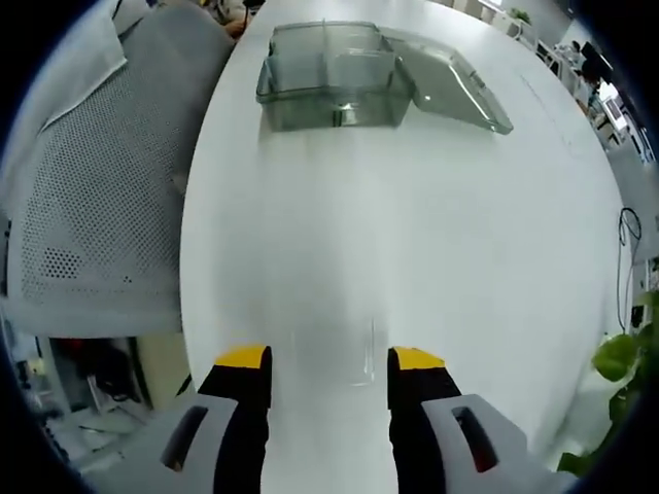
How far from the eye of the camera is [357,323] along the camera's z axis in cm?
13.3

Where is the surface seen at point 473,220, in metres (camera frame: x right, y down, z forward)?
(0.113, -0.025, 0.145)

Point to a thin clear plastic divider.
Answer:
[345,353]

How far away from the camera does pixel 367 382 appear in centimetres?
12.6

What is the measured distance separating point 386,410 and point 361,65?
1.074 feet

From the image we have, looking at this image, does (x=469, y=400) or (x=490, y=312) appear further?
(x=490, y=312)

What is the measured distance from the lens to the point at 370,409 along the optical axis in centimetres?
12.2

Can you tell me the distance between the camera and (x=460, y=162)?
0.154 m

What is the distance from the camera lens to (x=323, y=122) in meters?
0.152

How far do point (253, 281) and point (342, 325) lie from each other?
2.56 inches

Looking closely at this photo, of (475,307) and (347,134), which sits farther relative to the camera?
(347,134)

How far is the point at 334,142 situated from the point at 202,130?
0.135 metres

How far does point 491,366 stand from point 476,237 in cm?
10.9

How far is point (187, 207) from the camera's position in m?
0.149

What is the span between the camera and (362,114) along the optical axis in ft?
0.470

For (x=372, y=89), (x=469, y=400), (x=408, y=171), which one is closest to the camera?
(x=469, y=400)

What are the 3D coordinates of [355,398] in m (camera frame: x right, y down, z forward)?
(0.017, 0.100, 0.123)

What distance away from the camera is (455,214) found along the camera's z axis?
0.477ft
